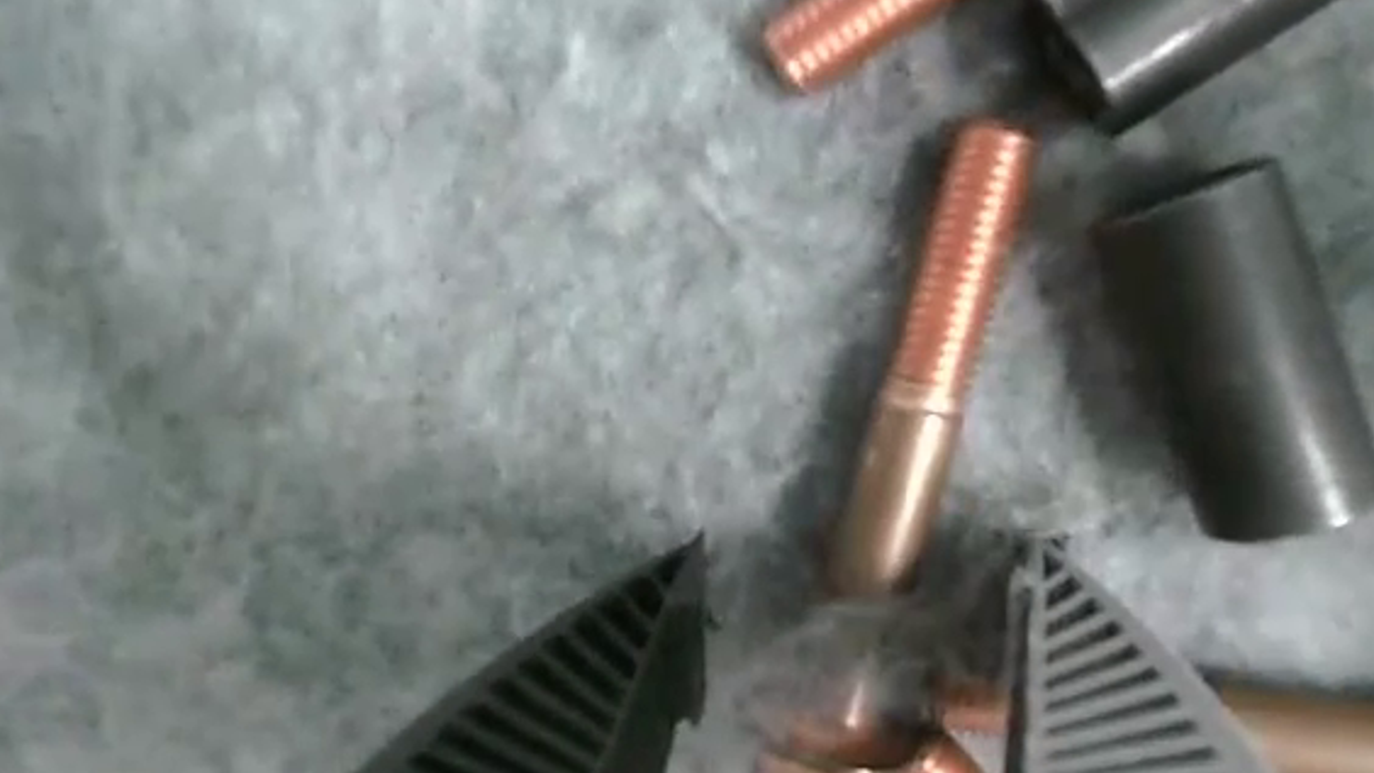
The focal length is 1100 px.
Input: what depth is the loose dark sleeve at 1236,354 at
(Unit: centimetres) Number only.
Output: 10.2
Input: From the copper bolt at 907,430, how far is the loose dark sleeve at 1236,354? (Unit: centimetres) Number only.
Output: 3.2
